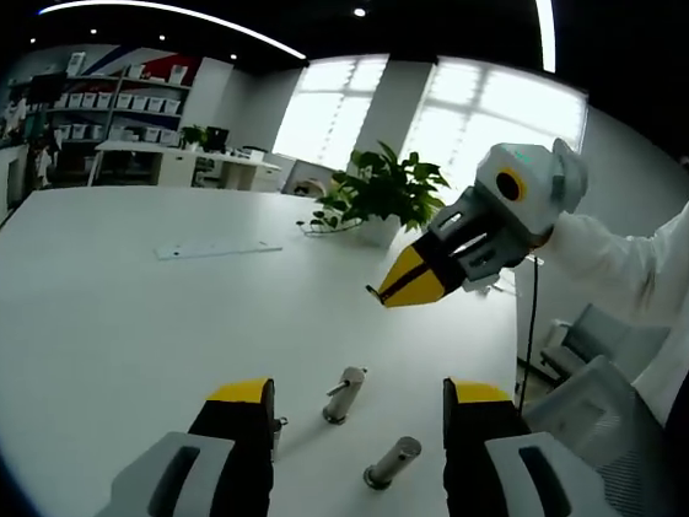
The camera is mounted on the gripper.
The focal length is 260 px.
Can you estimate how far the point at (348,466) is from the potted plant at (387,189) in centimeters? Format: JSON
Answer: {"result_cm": 79.9}
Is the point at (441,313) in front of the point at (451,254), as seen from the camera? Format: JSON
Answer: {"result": false}
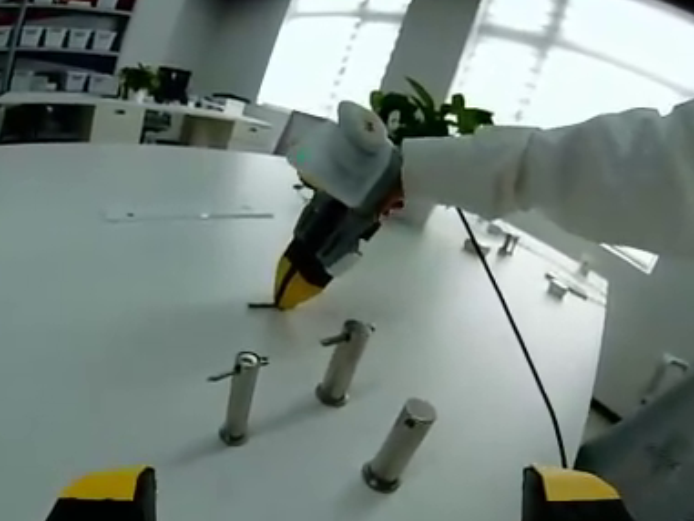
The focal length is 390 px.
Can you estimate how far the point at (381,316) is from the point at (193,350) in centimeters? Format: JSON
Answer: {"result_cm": 22.7}
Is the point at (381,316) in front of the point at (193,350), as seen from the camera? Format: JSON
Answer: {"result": false}
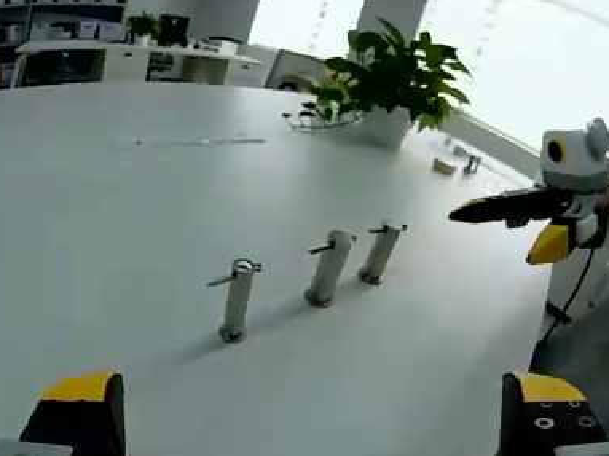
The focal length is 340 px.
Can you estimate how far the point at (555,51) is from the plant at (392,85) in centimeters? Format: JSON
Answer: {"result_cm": 196.5}
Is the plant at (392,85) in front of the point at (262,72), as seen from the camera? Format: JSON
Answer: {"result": true}
